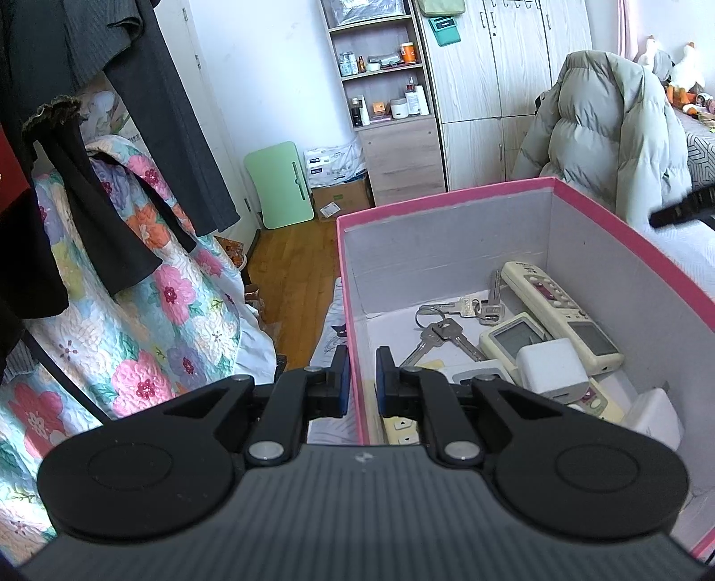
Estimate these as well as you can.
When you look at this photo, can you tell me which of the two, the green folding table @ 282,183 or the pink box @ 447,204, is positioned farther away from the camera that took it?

green folding table

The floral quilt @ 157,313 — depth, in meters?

0.736

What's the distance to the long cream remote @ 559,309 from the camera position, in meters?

0.233

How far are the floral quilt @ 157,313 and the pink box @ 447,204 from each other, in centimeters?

77.5

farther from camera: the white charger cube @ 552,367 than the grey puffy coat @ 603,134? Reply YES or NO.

NO

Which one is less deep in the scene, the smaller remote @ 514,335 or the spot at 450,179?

smaller remote @ 514,335

